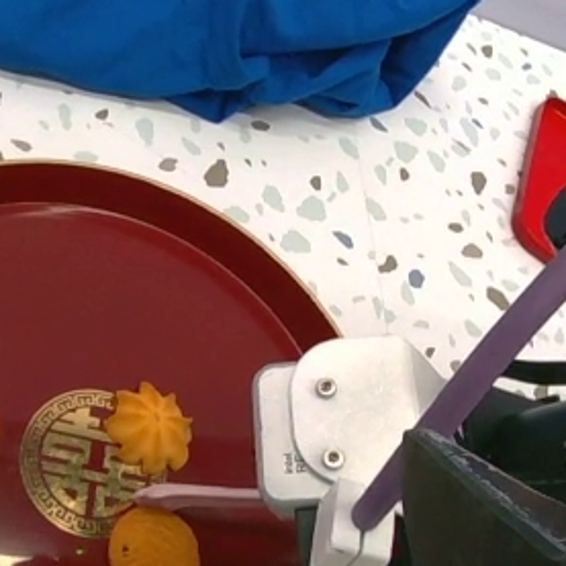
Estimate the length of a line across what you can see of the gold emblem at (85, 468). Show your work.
True size ≈ 5.9 cm
Edge pixels: (45, 406), (115, 514)
Size in pixels = √((115 - 45)² + (514 - 406)²) = 129 px
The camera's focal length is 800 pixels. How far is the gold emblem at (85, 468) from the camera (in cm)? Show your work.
Distance = focal length · true size / size in pixels = 800 · 5.9 / 129 = 36.6 cm
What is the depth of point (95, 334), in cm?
39.7
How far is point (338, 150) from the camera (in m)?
0.545
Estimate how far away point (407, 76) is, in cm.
57.1
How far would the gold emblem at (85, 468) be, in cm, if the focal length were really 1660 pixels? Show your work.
Distance = focal length · true size / size in pixels = 1660 · 5.9 / 129 = 75.9 cm
